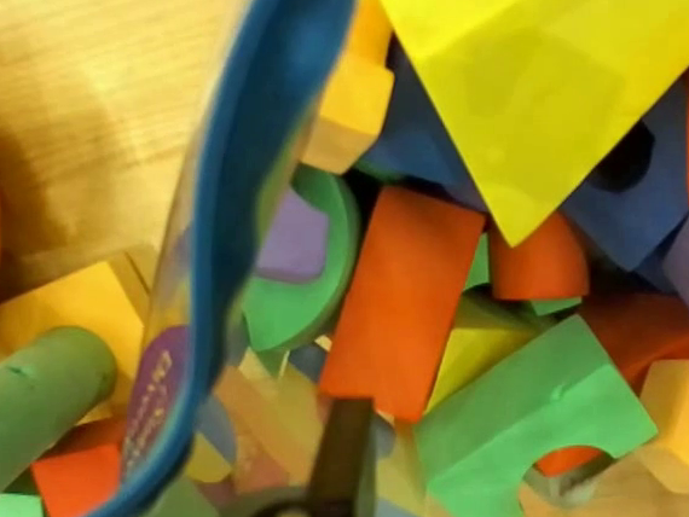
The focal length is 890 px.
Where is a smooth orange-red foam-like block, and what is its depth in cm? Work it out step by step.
Pixel: (421, 238)
Edges: (350, 287), (452, 320)
Size in the image = sqrt((452 - 350)^2 + (320 - 287)^2) = 107 px
Real size: about 3.6 cm
Depth = focal length * real size / size in the image = 890 * 3.6 / 107 = 29.9 cm
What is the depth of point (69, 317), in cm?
38.3
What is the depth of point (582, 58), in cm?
21.1
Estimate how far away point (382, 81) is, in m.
0.22
